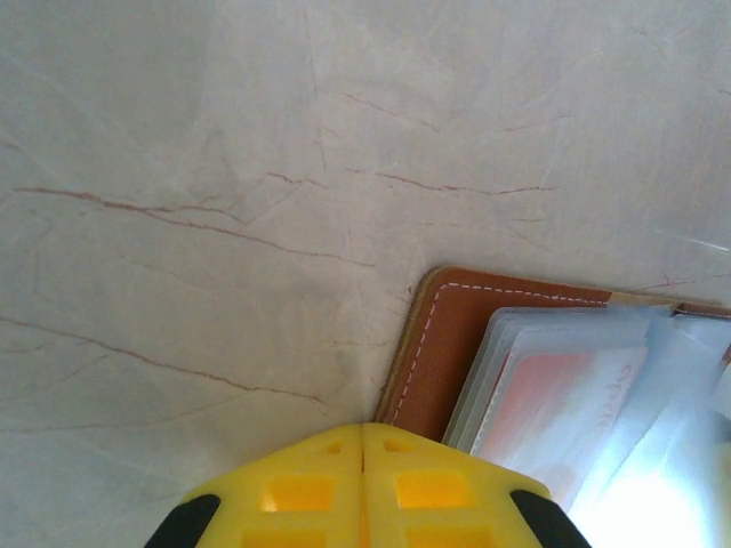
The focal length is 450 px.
checking depth order, the spot at pixel <627, 93> or the spot at pixel <66, 433> nearer the camera? Tell me briefly.
The spot at pixel <66, 433> is the nearer one.
Report the depth value at the spot at pixel <564, 348>. Report lengths in millimeters. A rough figure will do. Tell me briefly.
The camera is 93 millimeters from the spot at pixel <564, 348>.
How much distance separates the camera from the spot at pixel <94, 469>? Report lengths in millimeters. A rough figure will do. Tell me briefly.
It's about 66 millimeters away.
